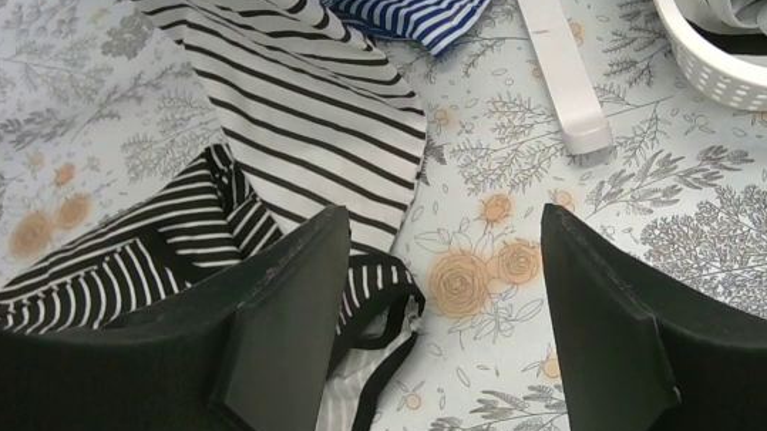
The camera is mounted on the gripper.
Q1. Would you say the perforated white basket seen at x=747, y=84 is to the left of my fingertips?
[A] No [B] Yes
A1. [A]

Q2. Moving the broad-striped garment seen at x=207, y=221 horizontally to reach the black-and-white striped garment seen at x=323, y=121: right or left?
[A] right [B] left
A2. [A]

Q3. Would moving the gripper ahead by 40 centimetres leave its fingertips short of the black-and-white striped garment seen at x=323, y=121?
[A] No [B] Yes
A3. [A]

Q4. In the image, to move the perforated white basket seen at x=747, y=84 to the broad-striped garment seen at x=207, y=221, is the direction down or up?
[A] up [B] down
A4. [B]

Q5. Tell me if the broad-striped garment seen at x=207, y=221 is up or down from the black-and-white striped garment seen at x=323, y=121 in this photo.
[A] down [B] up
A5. [A]

